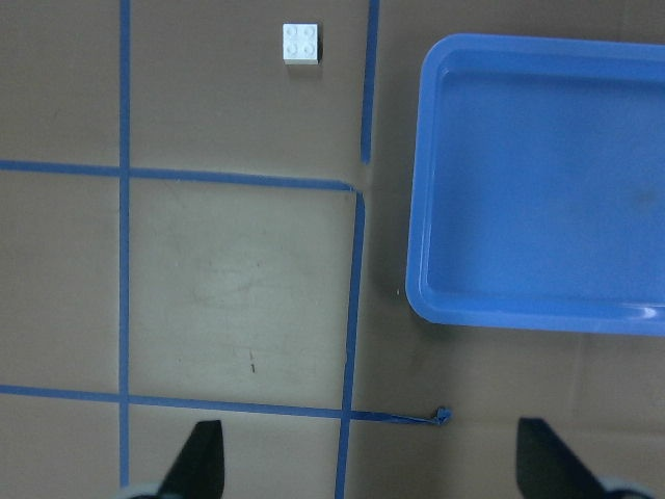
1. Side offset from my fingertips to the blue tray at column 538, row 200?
right by 7.5 in
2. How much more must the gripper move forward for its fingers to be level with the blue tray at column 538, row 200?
about 13.2 in
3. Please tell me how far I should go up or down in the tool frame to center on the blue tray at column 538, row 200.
up by 2.8 in
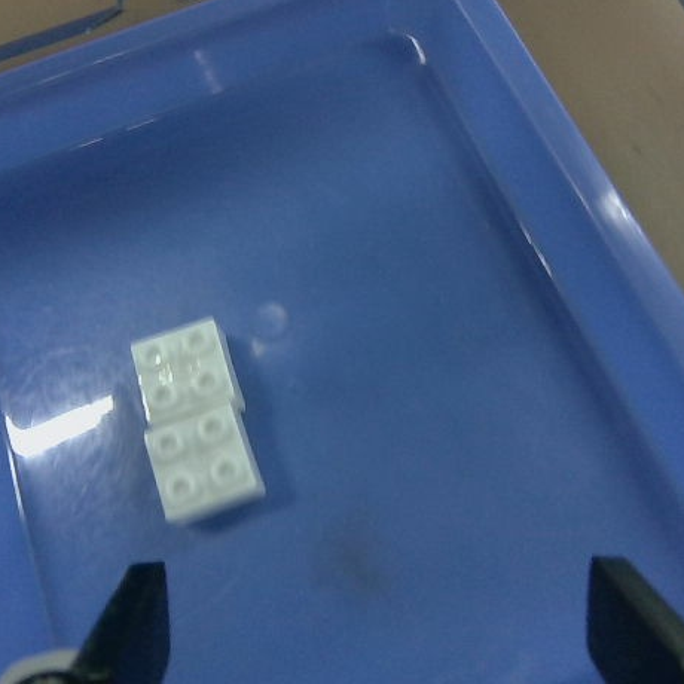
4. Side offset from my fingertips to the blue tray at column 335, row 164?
left by 0.3 in
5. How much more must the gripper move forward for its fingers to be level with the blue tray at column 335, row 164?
about 5.8 in
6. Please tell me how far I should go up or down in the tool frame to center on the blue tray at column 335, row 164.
up by 4.4 in
